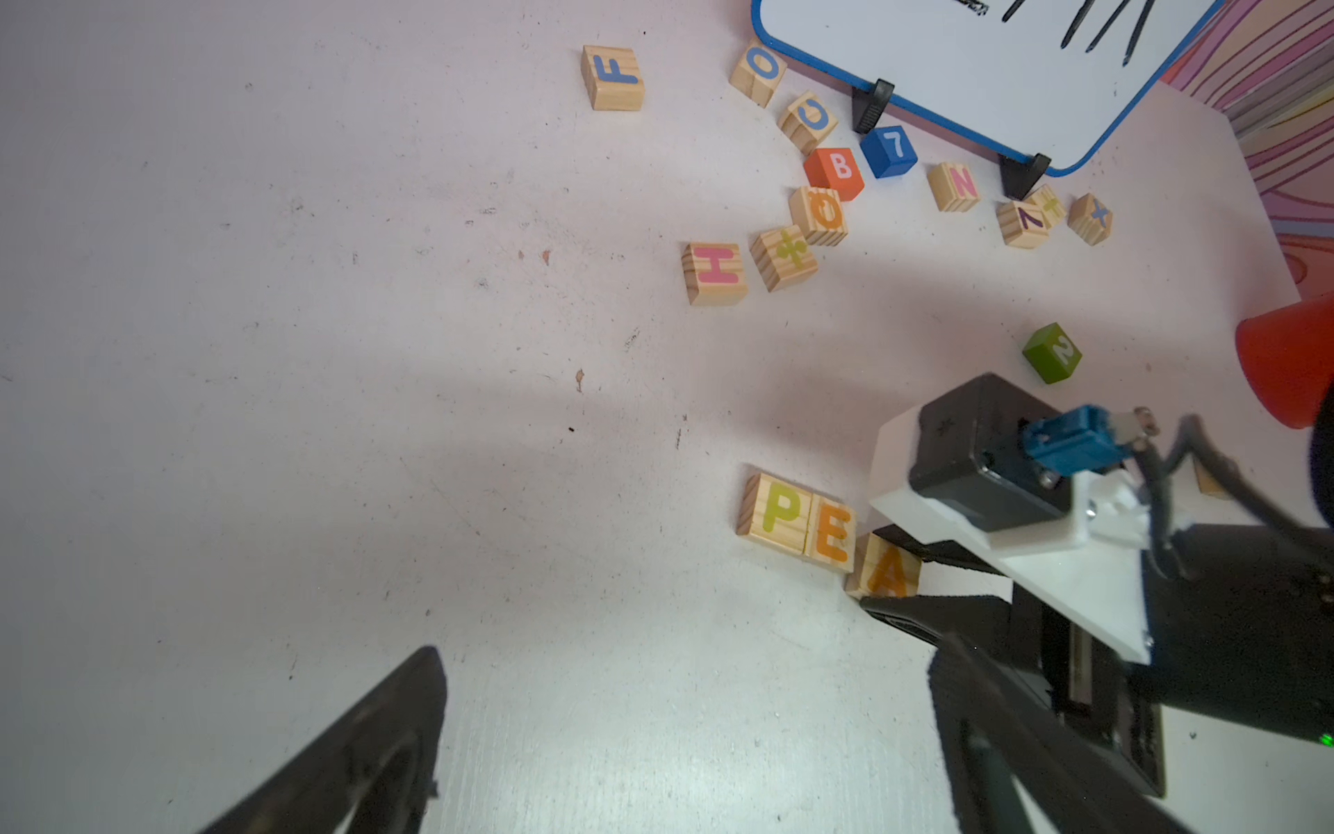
From this photo, how wide is the block at (613,79)? No need to be exact. Reply in plain English.
The real-world width of the block at (613,79) is close to 33 mm.
Report the point-to-point distance between the green cube at (1053,354) and the blue cube at (886,149). No need to be exact. Reply in plain English.
Between the green cube at (1053,354) and the blue cube at (886,149), the distance is 178 mm.
What is the distance between the camera and the blue cube at (886,149)? No need to be exact. Reply in plain English.
The camera depth at the blue cube at (886,149) is 325 mm.
